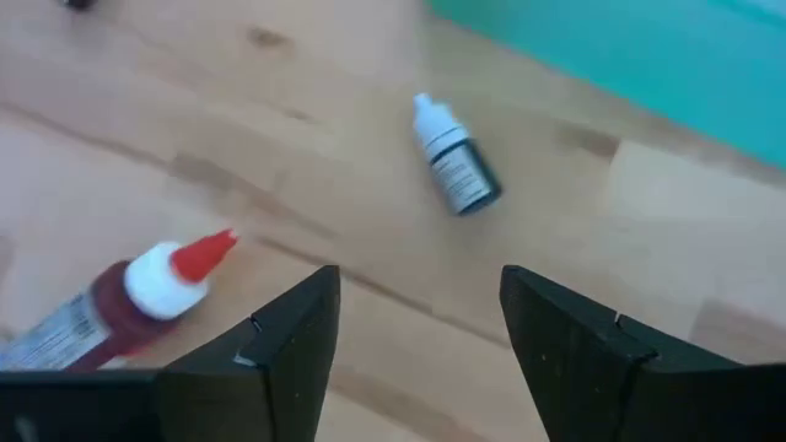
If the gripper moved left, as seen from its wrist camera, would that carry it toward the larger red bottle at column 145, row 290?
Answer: yes
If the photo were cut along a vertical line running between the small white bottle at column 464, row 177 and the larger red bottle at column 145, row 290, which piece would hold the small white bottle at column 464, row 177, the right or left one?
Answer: right
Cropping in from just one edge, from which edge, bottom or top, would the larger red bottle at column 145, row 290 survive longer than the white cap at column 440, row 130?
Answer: top
